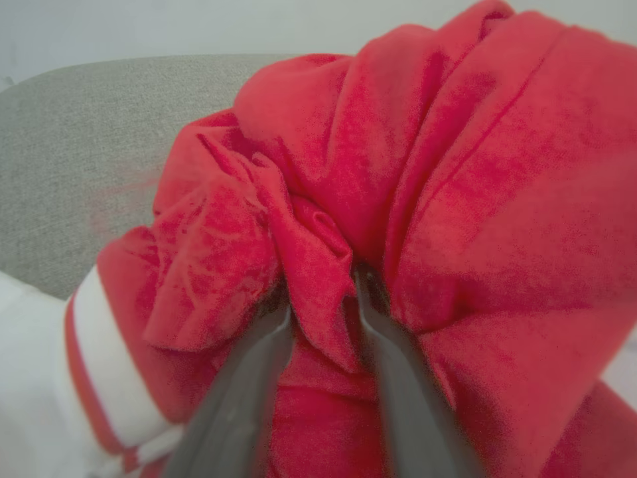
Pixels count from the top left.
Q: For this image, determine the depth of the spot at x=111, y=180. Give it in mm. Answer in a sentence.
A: The range from the camera to the spot at x=111, y=180 is 138 millimeters.
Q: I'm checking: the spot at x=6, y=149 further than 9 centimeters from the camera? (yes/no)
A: yes
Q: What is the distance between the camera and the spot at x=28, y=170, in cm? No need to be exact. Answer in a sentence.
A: From the viewpoint of this photo, the spot at x=28, y=170 is 14 centimeters away.
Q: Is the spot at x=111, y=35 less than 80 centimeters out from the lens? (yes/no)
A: yes
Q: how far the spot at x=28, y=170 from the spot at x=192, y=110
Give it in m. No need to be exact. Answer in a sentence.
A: Taking depth into account, the spot at x=28, y=170 and the spot at x=192, y=110 are 0.07 meters apart.
